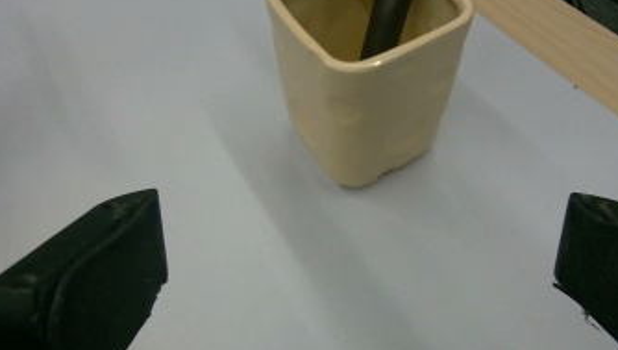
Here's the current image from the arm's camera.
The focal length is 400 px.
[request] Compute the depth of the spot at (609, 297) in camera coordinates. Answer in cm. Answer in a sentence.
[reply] Looking through the camera, the spot at (609, 297) is about 7.2 cm away.
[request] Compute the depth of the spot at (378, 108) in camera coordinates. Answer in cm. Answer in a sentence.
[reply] Looking through the camera, the spot at (378, 108) is about 19.2 cm away.
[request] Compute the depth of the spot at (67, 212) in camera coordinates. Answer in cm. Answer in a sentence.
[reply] Looking through the camera, the spot at (67, 212) is about 27.4 cm away.
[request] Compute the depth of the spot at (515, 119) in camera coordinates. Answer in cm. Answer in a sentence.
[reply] Looking through the camera, the spot at (515, 119) is about 27.8 cm away.
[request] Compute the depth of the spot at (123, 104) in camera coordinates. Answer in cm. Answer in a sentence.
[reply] Looking through the camera, the spot at (123, 104) is about 32.0 cm away.
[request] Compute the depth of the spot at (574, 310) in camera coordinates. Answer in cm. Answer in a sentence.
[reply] Looking through the camera, the spot at (574, 310) is about 21.1 cm away.
